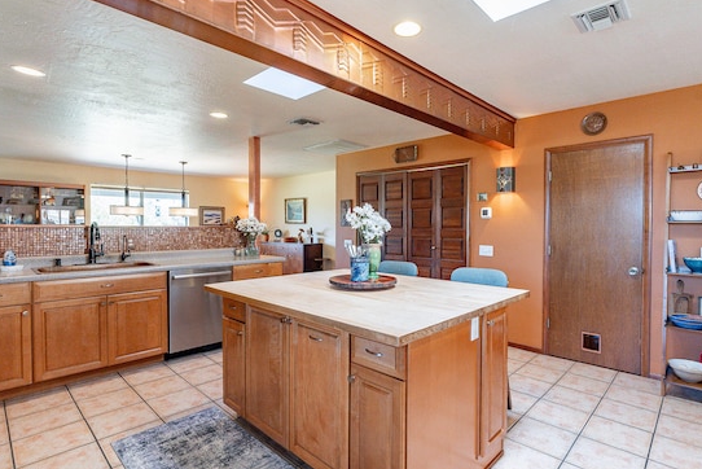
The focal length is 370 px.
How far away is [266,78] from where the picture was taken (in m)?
2.97

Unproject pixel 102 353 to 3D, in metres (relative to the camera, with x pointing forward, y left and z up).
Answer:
(3.28, 2.07, -0.99)

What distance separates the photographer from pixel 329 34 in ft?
6.78

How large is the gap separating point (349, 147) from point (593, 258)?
10.8ft

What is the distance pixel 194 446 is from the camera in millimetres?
2236

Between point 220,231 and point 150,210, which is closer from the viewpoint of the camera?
point 220,231

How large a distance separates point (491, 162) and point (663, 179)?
5.14ft

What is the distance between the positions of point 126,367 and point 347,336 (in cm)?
284

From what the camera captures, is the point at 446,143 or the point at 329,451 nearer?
the point at 329,451

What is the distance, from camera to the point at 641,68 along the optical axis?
250cm

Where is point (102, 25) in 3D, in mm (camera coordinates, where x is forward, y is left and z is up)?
(2146, 1384, 1178)

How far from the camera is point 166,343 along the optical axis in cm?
361

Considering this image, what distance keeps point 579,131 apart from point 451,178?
1.46 m

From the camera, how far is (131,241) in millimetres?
4022

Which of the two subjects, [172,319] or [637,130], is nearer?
[637,130]

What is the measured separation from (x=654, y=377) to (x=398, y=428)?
2928 millimetres

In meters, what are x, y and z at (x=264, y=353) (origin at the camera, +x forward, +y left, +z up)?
(2.11, 0.47, -0.66)

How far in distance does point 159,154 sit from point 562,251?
19.6 feet

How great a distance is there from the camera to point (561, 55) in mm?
2361

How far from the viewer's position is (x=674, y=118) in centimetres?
286

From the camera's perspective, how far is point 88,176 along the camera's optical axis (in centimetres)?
769

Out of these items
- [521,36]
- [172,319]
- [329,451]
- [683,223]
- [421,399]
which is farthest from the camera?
[172,319]

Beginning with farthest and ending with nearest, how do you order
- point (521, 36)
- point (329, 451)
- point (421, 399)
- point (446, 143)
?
point (446, 143)
point (521, 36)
point (329, 451)
point (421, 399)
